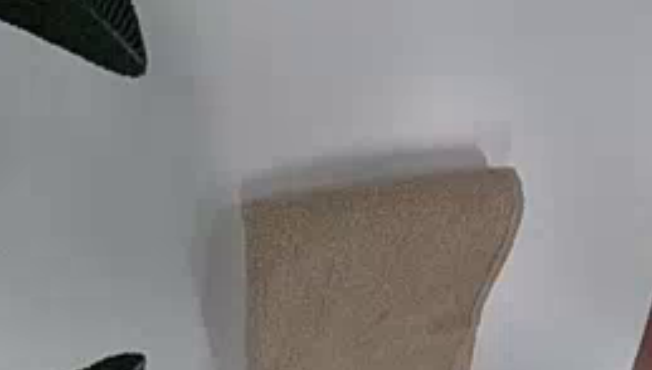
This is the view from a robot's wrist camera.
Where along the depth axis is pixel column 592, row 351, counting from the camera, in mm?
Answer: 522 mm.
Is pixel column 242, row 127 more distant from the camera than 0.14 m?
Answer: Yes.
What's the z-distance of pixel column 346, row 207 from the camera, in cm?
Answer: 29.6 cm.
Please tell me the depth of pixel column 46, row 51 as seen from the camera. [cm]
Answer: 22.1 cm.
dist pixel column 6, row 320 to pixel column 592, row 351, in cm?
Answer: 50.4 cm.
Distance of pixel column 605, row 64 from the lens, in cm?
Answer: 36.5 cm.
